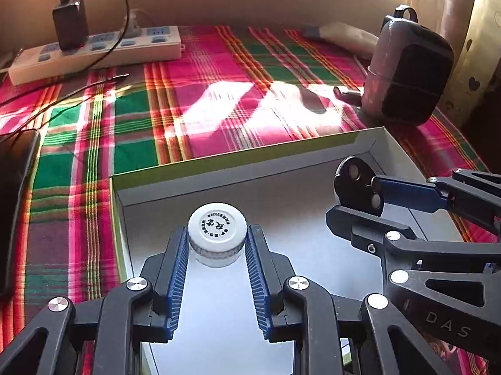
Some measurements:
### would the white power strip travel farther from the camera or closer to it on its way to the white bottle cap @ (x=217, y=229)?
closer

### Would the white bottle cap @ (x=217, y=229) be too wide to fit between fingers spread 1.3 cm apart? Write 1 for yes and 0 for no.
1

### which way should the white power strip move sideways to be horizontally centered in the image? one word please.
right

### To head to the white power strip, should the white bottle cap @ (x=217, y=229) move down or up in the image?
up

